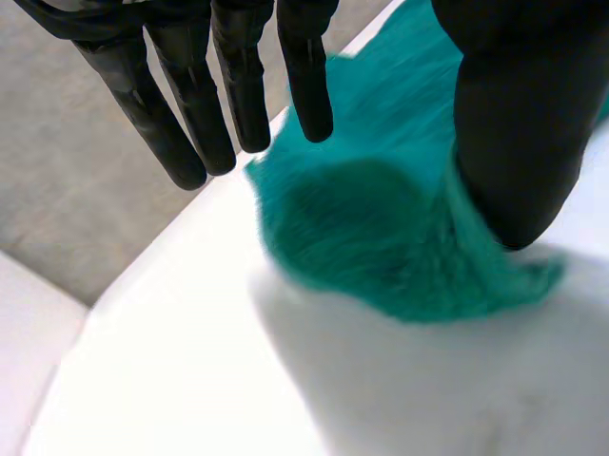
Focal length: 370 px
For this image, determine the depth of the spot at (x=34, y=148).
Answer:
48.5 cm
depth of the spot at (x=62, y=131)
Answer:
49.5 cm
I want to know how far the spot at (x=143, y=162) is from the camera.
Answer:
54.7 cm
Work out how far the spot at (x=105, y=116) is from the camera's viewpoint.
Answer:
51.5 cm
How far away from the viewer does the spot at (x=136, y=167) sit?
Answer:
54.4 cm
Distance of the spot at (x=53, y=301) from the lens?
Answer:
47.4 cm
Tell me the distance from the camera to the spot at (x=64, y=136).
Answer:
49.7 cm
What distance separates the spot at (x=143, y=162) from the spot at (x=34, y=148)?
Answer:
13.2 cm
